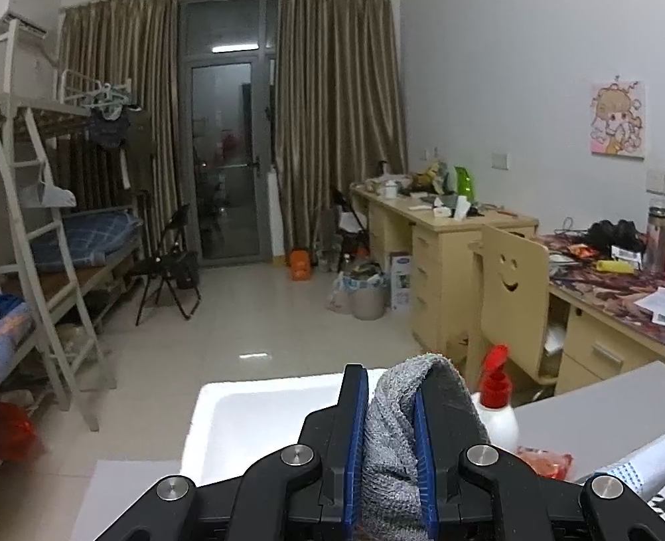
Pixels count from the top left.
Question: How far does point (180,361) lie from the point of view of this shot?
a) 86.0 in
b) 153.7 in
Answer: a) 86.0 in

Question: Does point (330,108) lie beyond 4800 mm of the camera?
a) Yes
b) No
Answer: b) No

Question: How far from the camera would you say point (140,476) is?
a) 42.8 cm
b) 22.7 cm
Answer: a) 42.8 cm

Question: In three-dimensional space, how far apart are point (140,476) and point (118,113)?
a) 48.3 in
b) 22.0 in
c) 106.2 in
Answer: c) 106.2 in

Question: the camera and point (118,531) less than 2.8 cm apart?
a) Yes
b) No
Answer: b) No

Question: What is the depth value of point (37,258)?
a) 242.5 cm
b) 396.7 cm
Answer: a) 242.5 cm

